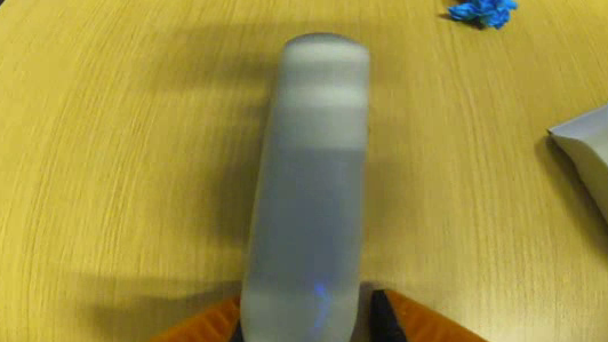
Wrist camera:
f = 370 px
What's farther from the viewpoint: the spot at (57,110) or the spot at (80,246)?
the spot at (57,110)

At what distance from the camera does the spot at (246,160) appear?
17.5 cm

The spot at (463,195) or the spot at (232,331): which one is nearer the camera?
the spot at (232,331)

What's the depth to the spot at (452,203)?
16.2 cm

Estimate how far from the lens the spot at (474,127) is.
17.6 cm

